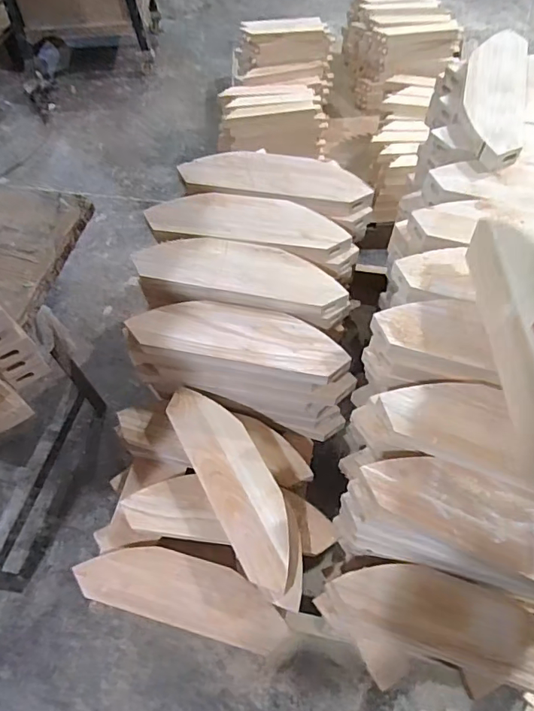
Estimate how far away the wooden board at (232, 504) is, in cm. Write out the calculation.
Endpoints: (181, 387), (284, 593)
Physical span ≈ 33.1 cm
Apparent span = √((284 − 181)² + (593 − 387)²) = 230 px
Focal length ≈ 490 px
Distance = focal length × physical span / apparent span = 490 × 33.1 / 230 = 70.5 cm
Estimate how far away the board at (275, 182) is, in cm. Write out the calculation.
Endpoints: (180, 164), (373, 200)
Physical span ≈ 33.9 cm
Apparent span = √((373 − 180)² + (200 − 164)²) = 196 px
Distance = focal length × physical span / apparent span = 490 × 33.9 / 196 = 84.8 cm
